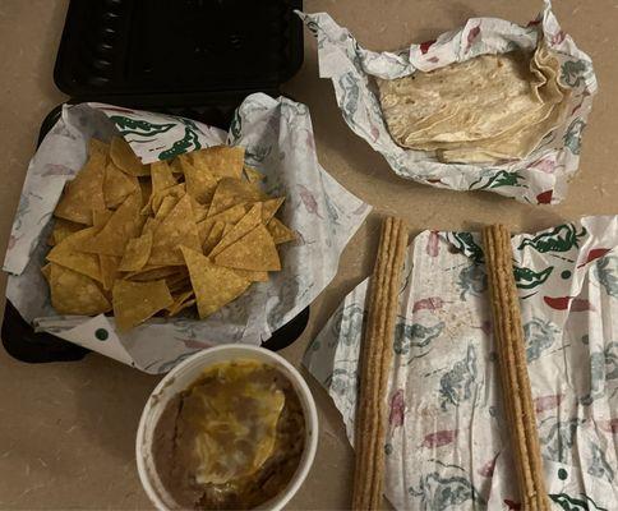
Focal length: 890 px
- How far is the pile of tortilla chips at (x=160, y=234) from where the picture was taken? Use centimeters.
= 61.2
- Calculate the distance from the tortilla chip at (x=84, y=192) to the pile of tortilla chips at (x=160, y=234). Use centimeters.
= 6.5
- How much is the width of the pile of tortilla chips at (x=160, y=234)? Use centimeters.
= 16.4
